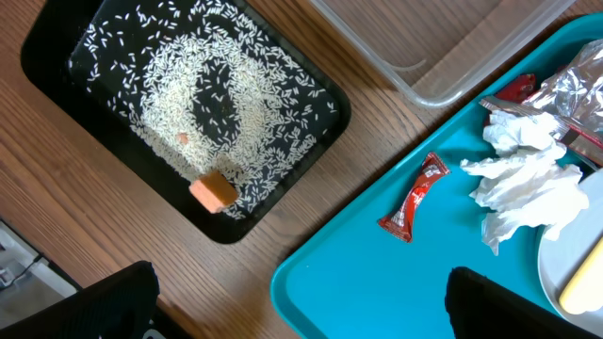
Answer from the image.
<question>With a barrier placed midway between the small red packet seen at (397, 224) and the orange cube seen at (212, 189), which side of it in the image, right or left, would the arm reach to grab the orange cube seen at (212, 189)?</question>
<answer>left</answer>
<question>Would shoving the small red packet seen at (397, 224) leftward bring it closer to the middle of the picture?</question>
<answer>yes</answer>
